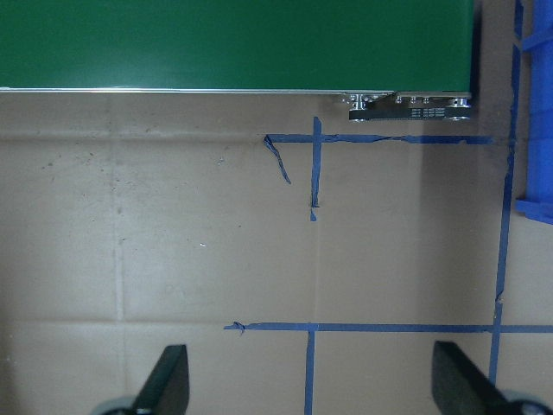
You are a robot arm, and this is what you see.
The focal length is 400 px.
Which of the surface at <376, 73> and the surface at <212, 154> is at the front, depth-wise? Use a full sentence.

Comparing how far the surface at <376, 73> and the surface at <212, 154> are from the camera, the nearer is the surface at <376, 73>.

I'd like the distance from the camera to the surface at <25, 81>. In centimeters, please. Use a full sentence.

The depth of the surface at <25, 81> is 41.1 cm.

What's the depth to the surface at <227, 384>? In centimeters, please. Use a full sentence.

In camera coordinates, the surface at <227, 384> has a depth of 52.4 cm.

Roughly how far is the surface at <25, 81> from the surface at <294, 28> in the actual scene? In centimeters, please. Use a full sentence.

Between the surface at <25, 81> and the surface at <294, 28>, the distance is 28.2 cm.

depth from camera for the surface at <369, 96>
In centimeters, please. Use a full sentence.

The photo places the surface at <369, 96> at a depth of 41.9 cm.

